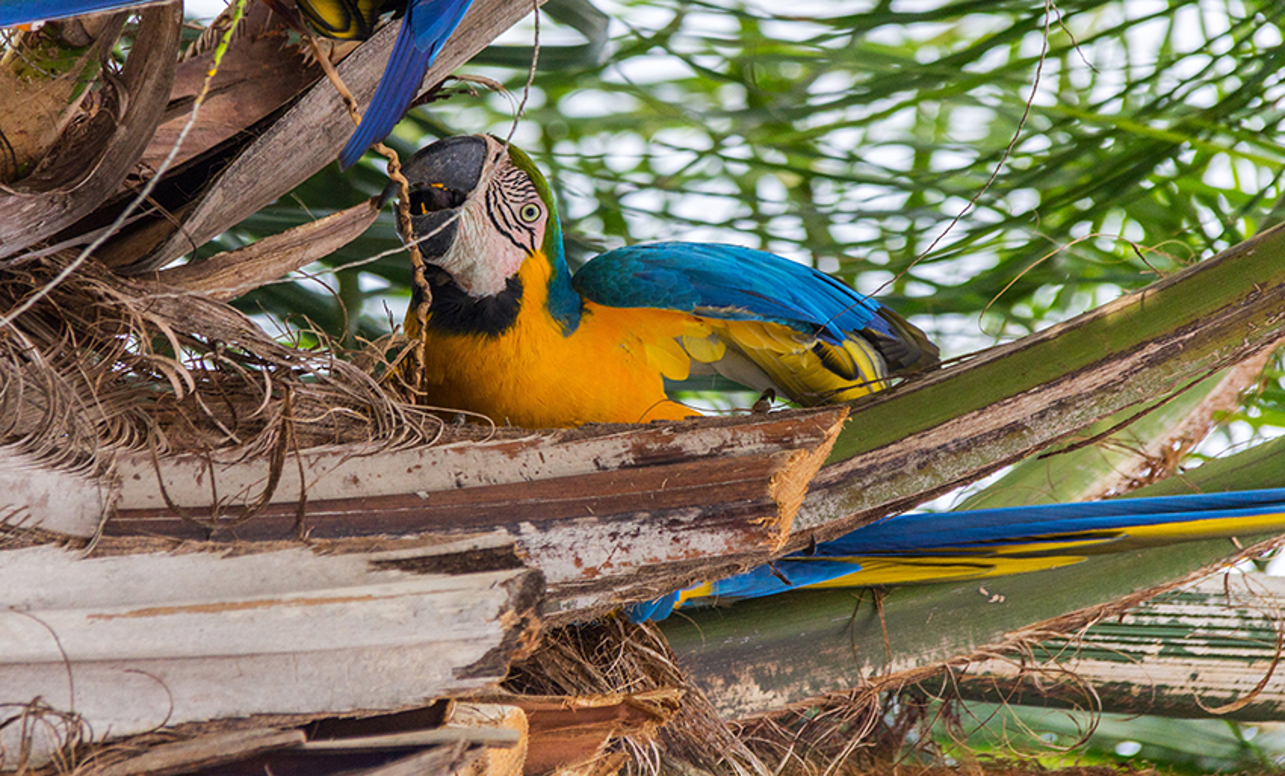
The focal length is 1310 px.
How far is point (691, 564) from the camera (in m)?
0.739
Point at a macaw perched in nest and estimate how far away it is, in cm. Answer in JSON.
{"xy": [616, 307], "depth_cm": 89.7}
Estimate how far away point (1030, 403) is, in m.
0.811
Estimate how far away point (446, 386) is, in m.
0.878
